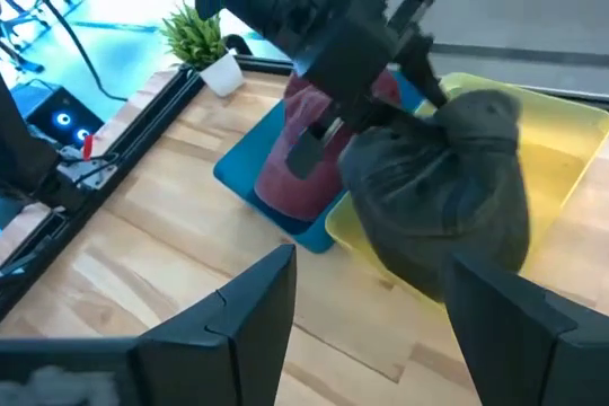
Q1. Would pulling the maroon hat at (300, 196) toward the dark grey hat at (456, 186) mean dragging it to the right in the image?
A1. yes

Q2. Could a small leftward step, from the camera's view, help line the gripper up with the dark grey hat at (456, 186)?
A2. no

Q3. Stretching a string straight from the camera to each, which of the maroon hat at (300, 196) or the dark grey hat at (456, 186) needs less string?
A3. the dark grey hat

